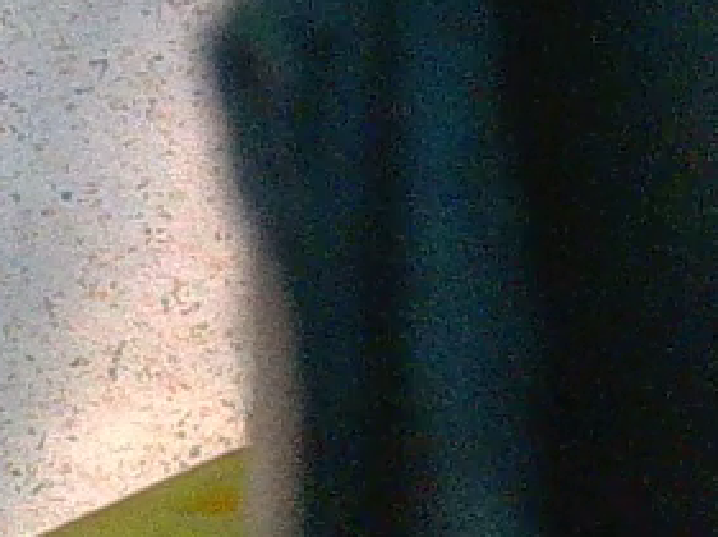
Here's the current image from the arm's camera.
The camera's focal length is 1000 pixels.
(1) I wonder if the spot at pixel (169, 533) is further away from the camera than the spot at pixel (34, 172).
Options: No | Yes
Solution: No
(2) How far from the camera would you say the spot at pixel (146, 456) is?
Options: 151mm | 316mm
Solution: 316mm
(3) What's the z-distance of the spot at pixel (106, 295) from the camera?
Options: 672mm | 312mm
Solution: 312mm
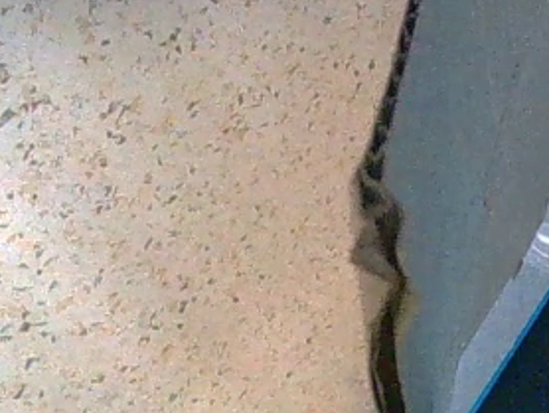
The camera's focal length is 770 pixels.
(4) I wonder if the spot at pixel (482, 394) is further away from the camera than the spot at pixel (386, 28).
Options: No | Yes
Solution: Yes
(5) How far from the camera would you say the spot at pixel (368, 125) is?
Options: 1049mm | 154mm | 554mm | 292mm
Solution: 292mm
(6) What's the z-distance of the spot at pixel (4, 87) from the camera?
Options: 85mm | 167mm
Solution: 167mm
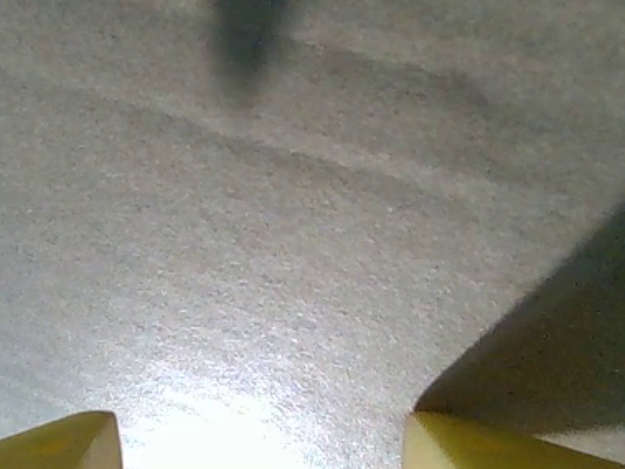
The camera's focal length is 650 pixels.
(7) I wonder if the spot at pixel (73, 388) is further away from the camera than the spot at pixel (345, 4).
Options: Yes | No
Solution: Yes
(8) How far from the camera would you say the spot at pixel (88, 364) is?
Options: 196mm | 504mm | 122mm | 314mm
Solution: 122mm
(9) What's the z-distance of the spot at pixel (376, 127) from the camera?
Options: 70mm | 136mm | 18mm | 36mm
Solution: 70mm
